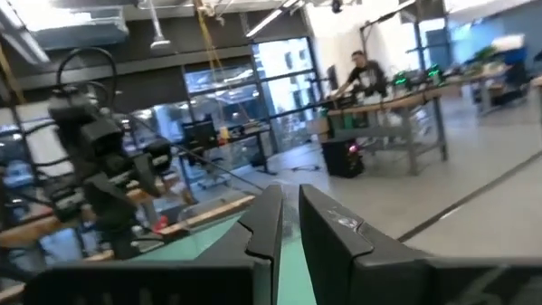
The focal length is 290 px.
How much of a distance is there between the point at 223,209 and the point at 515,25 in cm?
549.1

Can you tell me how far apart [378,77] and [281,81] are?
1965mm

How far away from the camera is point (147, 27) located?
4.245 metres

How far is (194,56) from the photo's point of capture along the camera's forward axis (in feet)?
14.798

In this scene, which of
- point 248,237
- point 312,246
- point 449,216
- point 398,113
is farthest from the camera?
point 398,113

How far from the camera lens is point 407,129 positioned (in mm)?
3083

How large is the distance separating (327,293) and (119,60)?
187.62 inches

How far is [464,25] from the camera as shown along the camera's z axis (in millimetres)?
4580

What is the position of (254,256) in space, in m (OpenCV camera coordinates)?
(-0.003, 0.021, 0.059)

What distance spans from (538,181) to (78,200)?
300.2cm

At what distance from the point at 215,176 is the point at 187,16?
2.484m

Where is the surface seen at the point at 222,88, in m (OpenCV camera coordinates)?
(-0.780, -1.024, 4.678)

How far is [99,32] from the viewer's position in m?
3.726

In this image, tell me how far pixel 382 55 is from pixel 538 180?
7.752ft

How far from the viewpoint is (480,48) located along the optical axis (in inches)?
173.45

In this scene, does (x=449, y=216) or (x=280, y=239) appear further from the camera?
(x=449, y=216)

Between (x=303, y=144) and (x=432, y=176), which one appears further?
(x=303, y=144)

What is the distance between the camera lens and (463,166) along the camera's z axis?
9.641 feet

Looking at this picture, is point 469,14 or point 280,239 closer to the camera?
point 280,239

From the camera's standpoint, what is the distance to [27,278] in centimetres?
58.6

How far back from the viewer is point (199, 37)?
4541 millimetres

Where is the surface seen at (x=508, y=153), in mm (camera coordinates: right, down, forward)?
(2405, 9, 2991)

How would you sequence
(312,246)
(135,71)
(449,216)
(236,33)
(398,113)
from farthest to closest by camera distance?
(236,33), (135,71), (398,113), (449,216), (312,246)
